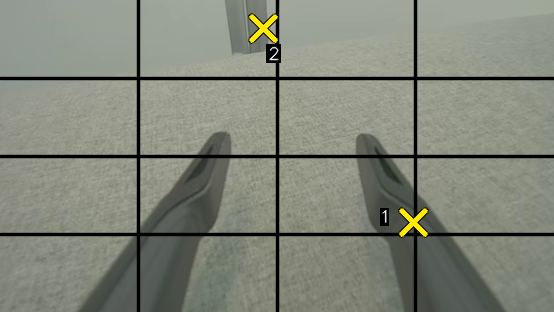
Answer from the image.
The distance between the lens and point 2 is 21.9 inches.
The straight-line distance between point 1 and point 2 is 21.8 inches.
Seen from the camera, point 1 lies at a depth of 2.8 inches.
